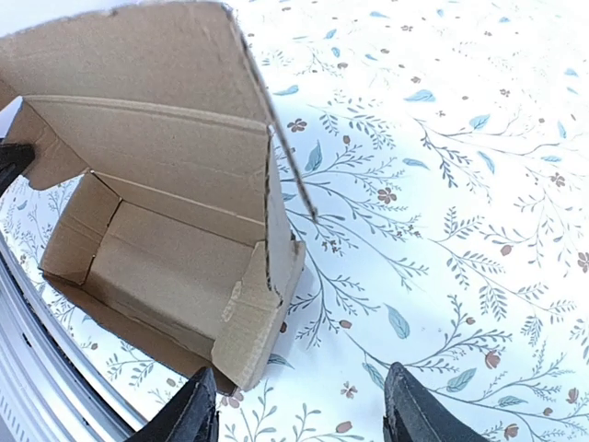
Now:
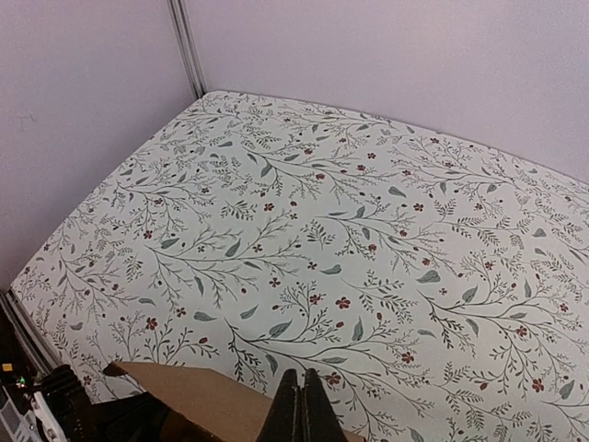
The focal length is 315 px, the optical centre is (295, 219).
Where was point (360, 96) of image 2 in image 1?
out of view
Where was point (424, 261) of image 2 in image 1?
[413, 79]
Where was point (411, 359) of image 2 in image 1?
[393, 198]
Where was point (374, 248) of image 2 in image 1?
[344, 65]
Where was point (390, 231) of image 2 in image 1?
[368, 49]
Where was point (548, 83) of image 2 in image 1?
out of view
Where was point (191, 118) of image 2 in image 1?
out of view
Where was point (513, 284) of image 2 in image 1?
[541, 120]
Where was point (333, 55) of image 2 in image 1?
out of view
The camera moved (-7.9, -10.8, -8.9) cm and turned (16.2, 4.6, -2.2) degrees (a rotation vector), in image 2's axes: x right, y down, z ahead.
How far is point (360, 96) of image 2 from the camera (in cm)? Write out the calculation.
In image 1: out of view, so can't triangulate
Depth by eye ~ 63.4 cm
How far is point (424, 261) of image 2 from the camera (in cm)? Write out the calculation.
In image 1: (413, 79)
Lens distortion: too large to triangulate
Depth by eye ~ 40.2 cm
